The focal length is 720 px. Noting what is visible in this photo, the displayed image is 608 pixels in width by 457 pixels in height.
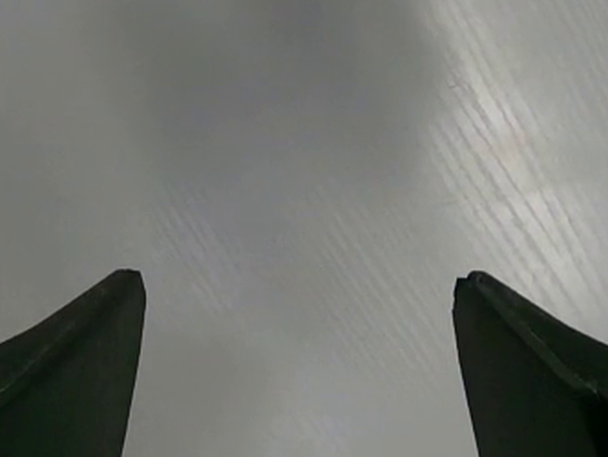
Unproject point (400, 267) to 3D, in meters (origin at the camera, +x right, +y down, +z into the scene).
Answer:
(0.041, 0.016, 0.309)

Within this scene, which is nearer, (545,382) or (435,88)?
(545,382)

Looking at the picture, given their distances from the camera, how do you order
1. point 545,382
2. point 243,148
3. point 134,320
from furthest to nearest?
point 243,148 > point 134,320 > point 545,382

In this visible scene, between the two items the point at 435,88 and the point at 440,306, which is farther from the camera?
the point at 440,306

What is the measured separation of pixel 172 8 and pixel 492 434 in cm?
22.1

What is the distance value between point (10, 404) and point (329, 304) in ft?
0.779

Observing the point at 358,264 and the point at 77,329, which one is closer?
the point at 77,329

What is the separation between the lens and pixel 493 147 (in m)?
0.291

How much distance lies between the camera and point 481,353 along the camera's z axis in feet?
0.433

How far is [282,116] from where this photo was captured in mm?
295

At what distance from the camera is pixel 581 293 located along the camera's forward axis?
12.02 inches

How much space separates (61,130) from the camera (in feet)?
1.004

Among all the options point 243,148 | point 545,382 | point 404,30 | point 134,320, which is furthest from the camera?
point 243,148

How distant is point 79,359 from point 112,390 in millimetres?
21

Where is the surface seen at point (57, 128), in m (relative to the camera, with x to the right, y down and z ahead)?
(-0.105, -0.043, 0.306)

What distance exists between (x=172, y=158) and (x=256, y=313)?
0.255ft

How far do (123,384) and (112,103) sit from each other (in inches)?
7.54

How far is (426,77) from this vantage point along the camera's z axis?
28.5 cm

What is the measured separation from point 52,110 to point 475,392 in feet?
0.765

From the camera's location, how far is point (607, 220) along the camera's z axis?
11.62 inches

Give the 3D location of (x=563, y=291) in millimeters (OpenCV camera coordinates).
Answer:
(110, 27, 306)

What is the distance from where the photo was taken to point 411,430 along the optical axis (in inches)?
13.04

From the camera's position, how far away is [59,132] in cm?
30.6
